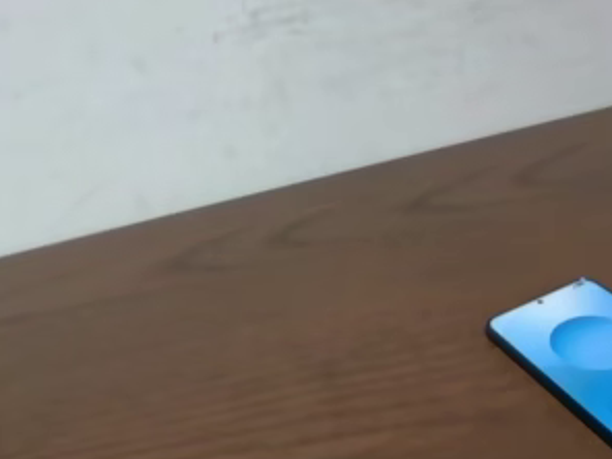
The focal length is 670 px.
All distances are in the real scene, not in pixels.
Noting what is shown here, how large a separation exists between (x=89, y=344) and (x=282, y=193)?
0.754ft

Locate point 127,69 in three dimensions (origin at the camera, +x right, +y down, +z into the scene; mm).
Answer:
(-145, -129, 557)

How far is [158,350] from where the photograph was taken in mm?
429

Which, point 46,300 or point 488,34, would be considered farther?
point 488,34

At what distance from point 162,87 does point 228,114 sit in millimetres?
59

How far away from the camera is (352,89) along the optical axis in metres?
0.597

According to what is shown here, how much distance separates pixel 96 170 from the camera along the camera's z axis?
0.585 metres

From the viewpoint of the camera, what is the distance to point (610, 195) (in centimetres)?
50.0

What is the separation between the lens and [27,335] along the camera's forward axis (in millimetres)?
475

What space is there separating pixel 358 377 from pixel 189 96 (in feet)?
1.012

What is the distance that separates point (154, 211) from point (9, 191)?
0.122 m

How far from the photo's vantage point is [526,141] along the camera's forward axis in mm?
612

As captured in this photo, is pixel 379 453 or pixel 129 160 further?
pixel 129 160

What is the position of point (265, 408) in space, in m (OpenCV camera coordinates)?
(-0.022, 0.098, 0.361)

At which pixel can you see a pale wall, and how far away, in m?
(269, 36), 0.566 m

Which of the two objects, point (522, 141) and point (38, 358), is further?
point (522, 141)

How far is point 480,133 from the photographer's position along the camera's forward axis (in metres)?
0.634

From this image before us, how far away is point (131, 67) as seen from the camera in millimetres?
557
